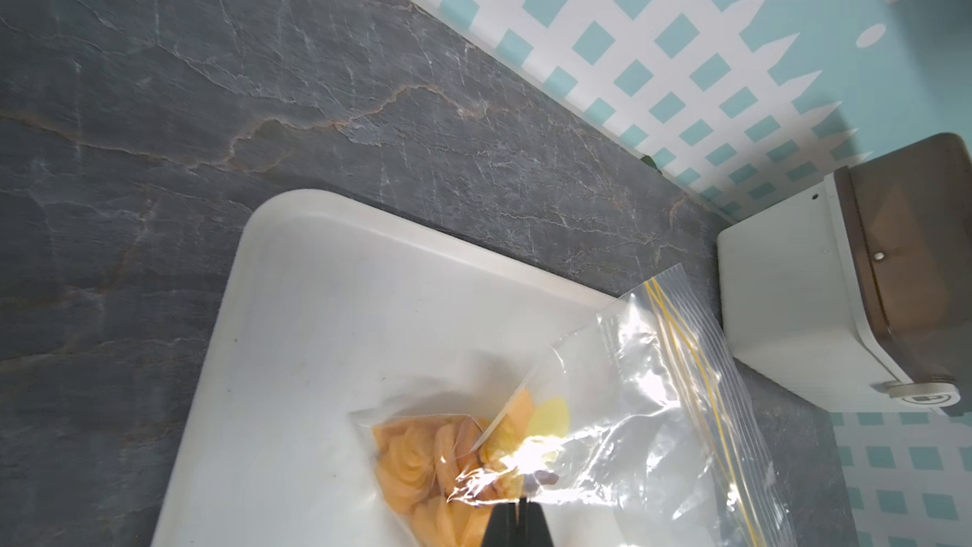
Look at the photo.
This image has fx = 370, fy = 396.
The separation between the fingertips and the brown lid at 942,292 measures 41.2 cm.
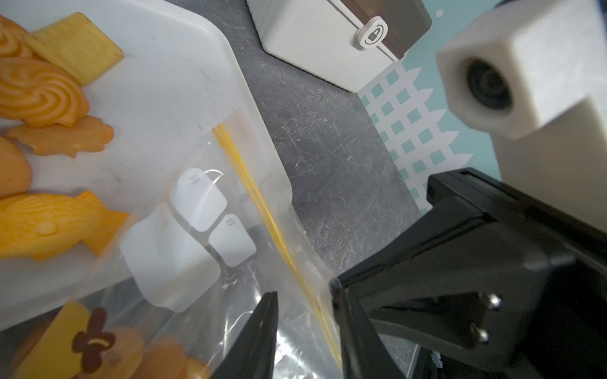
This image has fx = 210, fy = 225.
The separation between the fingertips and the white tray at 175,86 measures 24.0 cm.
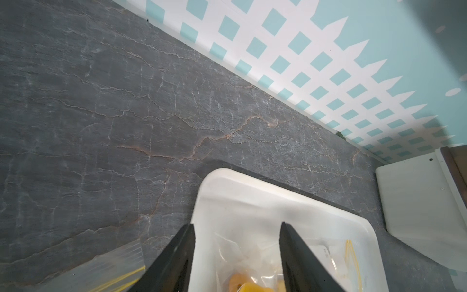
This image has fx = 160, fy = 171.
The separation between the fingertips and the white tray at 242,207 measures 12.8 cm.
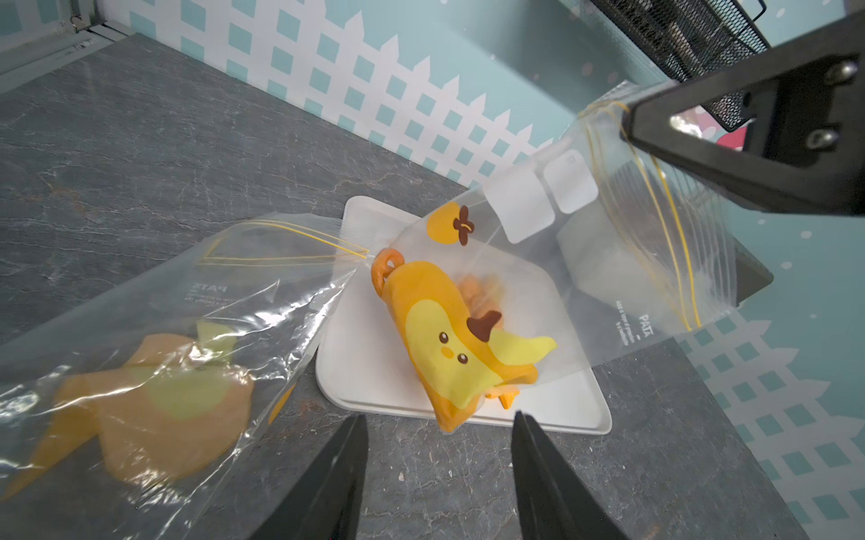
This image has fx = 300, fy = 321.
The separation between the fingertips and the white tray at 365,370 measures 19.7 cm.
